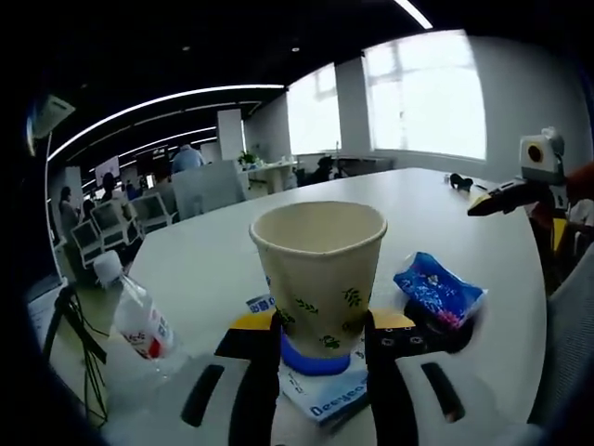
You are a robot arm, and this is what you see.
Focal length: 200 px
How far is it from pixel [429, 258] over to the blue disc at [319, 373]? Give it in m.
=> 0.22
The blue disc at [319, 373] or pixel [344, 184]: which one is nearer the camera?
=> blue disc at [319, 373]
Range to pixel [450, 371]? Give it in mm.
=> 45
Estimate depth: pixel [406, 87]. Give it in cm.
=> 195
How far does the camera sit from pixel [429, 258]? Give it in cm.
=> 26
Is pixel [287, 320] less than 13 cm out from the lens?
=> yes
